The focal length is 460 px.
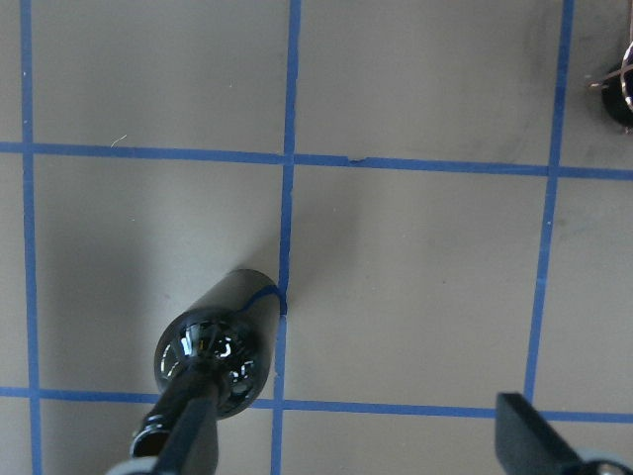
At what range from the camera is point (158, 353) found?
0.283m

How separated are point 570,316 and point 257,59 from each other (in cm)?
37.9

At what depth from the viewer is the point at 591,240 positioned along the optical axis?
429mm

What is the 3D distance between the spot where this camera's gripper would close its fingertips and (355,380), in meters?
0.298

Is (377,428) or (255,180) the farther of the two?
(377,428)

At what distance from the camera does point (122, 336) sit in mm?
441

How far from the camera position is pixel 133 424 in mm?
452

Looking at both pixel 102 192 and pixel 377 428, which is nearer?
pixel 102 192

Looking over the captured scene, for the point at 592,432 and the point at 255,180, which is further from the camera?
the point at 592,432

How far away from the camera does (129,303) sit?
43.7 cm

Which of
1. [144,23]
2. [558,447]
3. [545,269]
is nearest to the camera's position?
[558,447]

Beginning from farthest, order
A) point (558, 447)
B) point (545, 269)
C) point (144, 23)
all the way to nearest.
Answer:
1. point (545, 269)
2. point (144, 23)
3. point (558, 447)

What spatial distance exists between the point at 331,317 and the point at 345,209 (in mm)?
104

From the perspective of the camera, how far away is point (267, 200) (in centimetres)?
42.5

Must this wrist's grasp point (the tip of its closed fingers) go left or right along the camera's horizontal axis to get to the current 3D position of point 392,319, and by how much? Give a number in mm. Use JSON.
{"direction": "right", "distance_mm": 56}

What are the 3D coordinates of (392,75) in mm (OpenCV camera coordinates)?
(63, -143, 411)

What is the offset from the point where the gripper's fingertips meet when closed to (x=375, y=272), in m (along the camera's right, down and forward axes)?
(0.039, -0.024, 0.273)

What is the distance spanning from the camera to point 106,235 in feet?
1.407

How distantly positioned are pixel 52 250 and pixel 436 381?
38.8 cm

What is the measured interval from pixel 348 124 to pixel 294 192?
0.261ft

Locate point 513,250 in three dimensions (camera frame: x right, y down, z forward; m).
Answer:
(0.180, 0.015, 0.430)

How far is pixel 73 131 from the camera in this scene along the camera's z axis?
0.417 meters

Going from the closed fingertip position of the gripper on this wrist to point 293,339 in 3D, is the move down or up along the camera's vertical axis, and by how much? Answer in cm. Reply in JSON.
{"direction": "down", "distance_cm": 4.2}

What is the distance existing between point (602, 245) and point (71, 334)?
51.4 centimetres

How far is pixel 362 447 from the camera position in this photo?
1.490 ft

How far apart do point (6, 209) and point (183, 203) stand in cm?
16.7

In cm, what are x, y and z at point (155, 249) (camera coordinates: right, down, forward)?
(-15.7, 1.4, 43.0)
